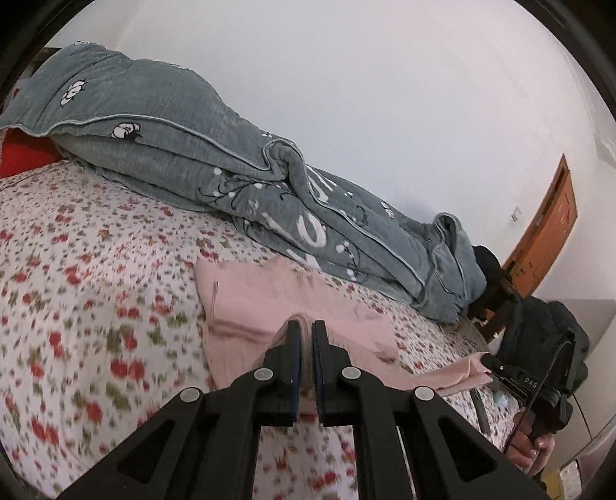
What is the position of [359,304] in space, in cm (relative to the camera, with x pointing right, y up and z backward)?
(13.7, -9.2, -57.7)

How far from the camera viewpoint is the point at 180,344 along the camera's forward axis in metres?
0.25

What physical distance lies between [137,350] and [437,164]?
45.55 inches

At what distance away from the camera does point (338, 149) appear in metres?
0.79

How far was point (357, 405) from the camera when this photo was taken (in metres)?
0.07

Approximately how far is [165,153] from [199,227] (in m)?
0.19

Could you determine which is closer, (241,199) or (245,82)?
(241,199)

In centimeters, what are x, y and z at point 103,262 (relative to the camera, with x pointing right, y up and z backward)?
(-29.6, 0.7, -25.7)

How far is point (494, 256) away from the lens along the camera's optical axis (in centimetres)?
83.2

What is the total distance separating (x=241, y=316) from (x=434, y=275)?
665 millimetres

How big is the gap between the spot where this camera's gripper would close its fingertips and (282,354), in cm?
4.0

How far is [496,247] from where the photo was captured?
1.17 m

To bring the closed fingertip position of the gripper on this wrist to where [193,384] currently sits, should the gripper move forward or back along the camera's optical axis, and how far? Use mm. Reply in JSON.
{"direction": "forward", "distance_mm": 87}

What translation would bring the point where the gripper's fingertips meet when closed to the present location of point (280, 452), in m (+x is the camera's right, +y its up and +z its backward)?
(-0.025, -0.163, -0.066)

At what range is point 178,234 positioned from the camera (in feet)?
1.40

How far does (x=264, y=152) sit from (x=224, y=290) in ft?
1.27

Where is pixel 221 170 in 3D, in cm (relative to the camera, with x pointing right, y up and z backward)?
(-18.6, 21.7, -47.9)

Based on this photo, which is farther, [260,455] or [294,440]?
[294,440]

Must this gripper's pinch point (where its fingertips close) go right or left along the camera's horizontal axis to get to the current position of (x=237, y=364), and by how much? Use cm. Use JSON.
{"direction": "left", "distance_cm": 8.0}

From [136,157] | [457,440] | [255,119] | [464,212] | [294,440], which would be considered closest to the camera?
[457,440]

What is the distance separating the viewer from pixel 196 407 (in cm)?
5.8

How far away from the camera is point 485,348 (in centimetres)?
71.1

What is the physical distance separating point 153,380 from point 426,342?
65.5 cm

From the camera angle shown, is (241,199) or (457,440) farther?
(241,199)

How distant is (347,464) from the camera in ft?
0.69

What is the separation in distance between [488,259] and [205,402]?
1.13 metres

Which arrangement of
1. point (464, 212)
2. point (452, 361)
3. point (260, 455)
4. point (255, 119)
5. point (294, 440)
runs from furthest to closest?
point (464, 212) > point (255, 119) > point (452, 361) > point (294, 440) > point (260, 455)
